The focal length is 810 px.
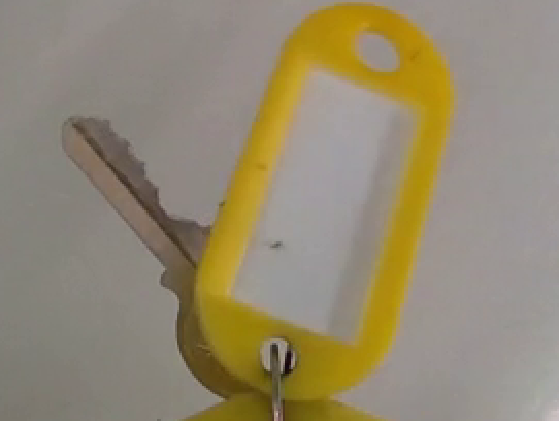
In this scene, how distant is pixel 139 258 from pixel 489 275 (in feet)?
0.247

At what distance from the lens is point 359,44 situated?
9.6 cm

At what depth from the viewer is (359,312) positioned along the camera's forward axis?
0.086 meters

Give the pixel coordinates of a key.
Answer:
[137, 205]

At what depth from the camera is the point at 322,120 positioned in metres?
0.090

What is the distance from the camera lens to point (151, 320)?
179mm

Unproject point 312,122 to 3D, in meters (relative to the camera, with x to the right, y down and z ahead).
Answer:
(0.004, -0.010, 0.090)

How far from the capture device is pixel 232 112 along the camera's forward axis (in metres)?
0.176

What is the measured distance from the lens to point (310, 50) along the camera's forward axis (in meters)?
0.092

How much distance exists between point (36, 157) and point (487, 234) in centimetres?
10.0

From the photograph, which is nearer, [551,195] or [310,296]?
[310,296]

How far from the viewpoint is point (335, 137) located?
9.0 cm

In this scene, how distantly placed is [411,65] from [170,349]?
106 mm

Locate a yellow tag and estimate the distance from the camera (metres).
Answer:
[326,201], 0.088 metres

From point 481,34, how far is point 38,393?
0.408ft

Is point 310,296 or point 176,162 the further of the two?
point 176,162

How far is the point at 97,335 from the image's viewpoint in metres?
0.180

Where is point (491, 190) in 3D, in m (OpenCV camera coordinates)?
(0.045, -0.004, 0.173)
